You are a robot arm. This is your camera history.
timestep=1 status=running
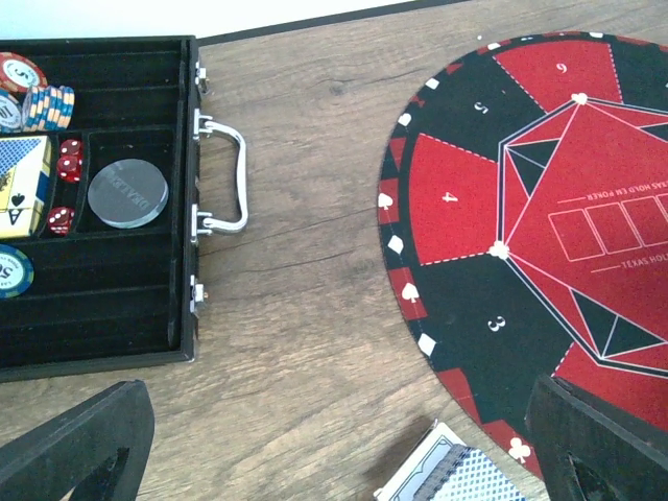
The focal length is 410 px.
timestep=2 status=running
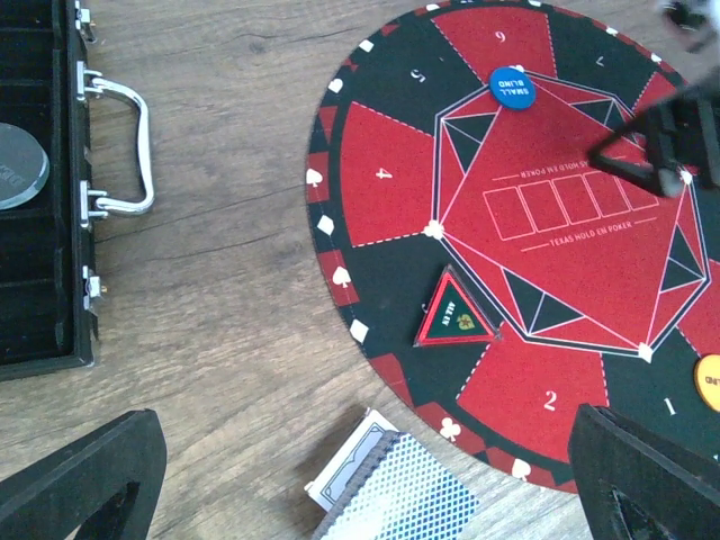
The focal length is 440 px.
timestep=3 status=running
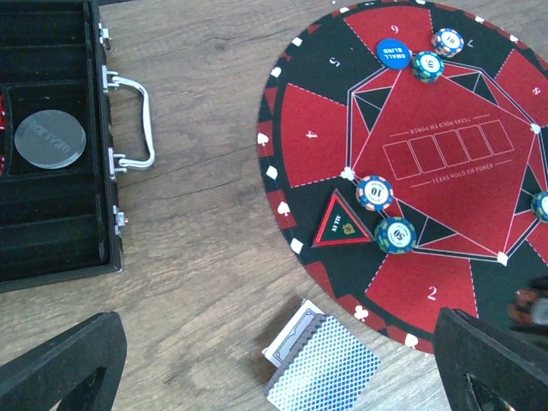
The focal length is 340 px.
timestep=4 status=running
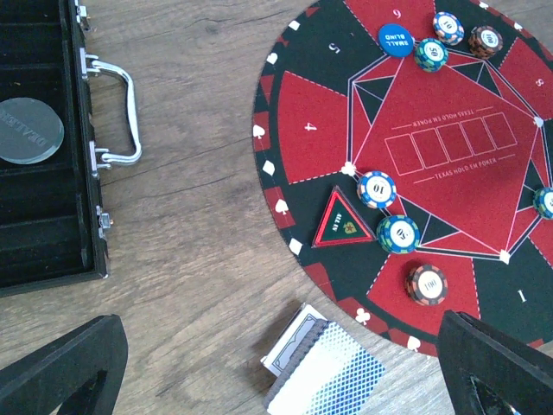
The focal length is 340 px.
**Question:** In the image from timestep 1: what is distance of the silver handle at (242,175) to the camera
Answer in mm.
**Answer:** Its depth is about 348 mm.

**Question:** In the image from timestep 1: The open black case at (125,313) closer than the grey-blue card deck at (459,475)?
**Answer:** Nope.

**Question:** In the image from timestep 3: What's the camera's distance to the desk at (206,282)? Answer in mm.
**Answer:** Estimated at 326 mm.

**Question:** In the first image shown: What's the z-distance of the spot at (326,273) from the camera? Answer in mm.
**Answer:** Around 328 mm.

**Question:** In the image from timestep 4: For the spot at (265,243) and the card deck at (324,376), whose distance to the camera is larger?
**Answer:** The spot at (265,243) is the farther one.

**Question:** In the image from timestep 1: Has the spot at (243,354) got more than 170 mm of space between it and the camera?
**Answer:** Yep.

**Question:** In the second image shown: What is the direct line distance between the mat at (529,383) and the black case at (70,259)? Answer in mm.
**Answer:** Just about 324 mm.

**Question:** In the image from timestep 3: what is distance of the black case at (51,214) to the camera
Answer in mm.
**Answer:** About 308 mm from the camera.

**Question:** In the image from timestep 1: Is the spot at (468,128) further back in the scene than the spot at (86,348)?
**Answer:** Yep.

